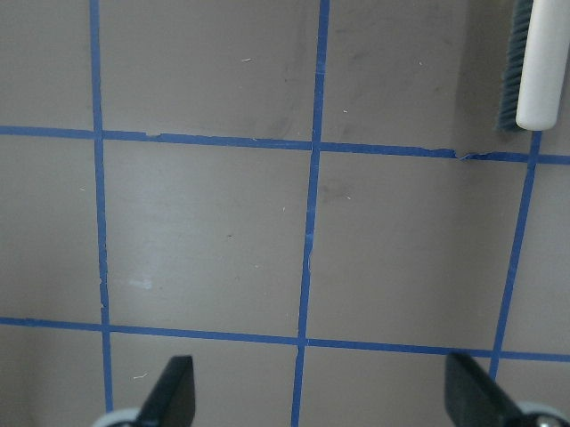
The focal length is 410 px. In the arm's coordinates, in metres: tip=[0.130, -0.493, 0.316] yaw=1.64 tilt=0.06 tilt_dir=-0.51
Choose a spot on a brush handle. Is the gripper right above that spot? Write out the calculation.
Brush handle: pixel (549, 28)
Going straight down, the gripper lands at: (308, 222)
Offset right in the picture ~ 0.218 m
Offset up in the picture ~ 0.186 m
Picture right, in the arm's axes = (cos(yaw), sin(yaw)) = (cos(1.64), sin(1.64)) = (-0.069, 0.998)
Picture up, in the arm's axes = (-sin(yaw), cos(yaw)) = (-0.998, -0.069)
Move = offset right * picture right + offset up * picture up = 0.218 * (-0.069, 0.998) + 0.186 * (-0.998, -0.069) = (-0.201, 0.205) m
New position = tip + move = (0.130, -0.493) + (-0.201, 0.205) = (-0.071, -0.288) m
Length of the move = sqrt((-0.201)**2 + 0.205**2) = 0.287 m
Lined up (within 0.02 m)? 0.287 >= 0.02, so no
